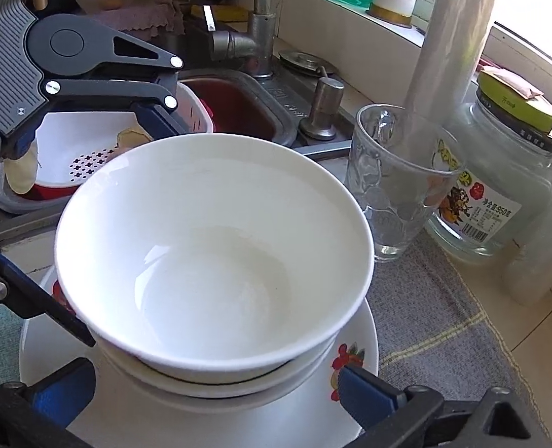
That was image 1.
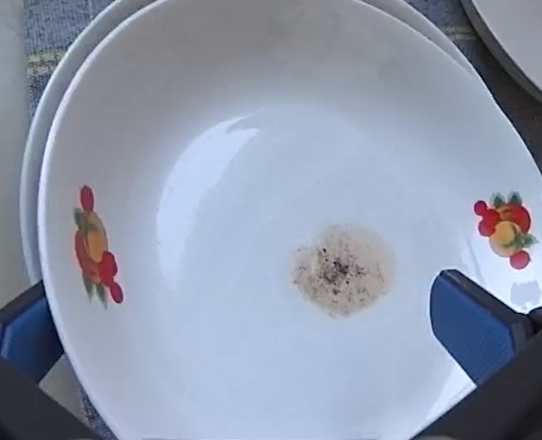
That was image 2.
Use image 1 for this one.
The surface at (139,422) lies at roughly 16 centimeters from the camera.
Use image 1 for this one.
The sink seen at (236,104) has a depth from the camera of 44 centimeters.
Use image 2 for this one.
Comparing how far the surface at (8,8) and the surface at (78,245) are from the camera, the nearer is the surface at (78,245).
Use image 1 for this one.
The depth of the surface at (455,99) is 31 centimeters.
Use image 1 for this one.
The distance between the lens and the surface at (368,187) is 24 centimeters.
